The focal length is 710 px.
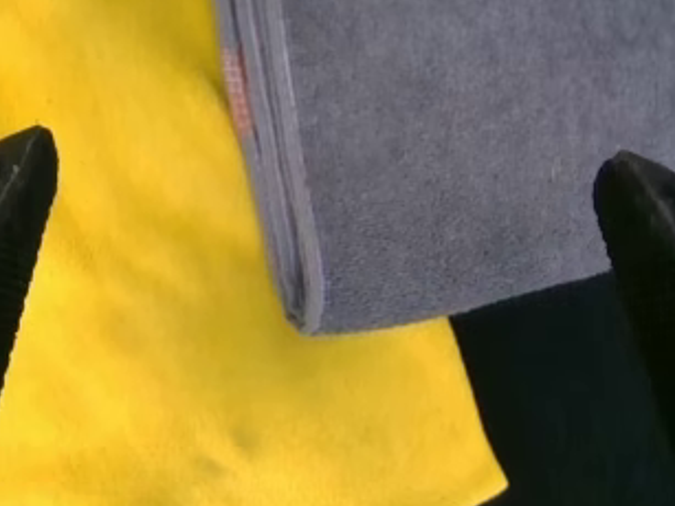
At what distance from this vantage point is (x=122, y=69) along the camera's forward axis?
9.78 inches

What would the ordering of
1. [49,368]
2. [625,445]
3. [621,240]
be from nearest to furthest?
[621,240] < [49,368] < [625,445]

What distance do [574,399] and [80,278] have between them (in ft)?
0.68

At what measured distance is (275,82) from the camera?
246 mm

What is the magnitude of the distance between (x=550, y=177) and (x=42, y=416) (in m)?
0.21

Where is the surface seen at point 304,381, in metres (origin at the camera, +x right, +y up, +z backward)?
(-0.013, -0.049, -0.273)

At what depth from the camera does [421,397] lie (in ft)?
0.94

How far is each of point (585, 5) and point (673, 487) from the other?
8.16 inches

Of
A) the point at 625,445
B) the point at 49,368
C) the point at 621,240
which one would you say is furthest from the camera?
the point at 625,445

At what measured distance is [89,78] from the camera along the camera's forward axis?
0.24m

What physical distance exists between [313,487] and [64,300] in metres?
0.12

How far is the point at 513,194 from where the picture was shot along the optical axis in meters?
0.29

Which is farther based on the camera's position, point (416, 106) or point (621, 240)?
point (416, 106)

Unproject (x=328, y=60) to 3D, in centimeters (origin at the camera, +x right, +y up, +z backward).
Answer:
(-0.4, 7.0, -25.8)

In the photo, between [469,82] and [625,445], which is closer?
[469,82]

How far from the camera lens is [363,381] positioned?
0.920 feet

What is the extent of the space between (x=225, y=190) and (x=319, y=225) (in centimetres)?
3.8

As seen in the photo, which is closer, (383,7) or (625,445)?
(383,7)

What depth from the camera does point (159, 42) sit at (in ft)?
0.83

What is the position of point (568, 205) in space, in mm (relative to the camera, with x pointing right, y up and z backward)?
(91, 19, -297)

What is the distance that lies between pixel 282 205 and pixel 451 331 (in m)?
0.09

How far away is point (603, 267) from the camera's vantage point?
0.31m

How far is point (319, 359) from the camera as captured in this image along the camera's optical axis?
27.5cm
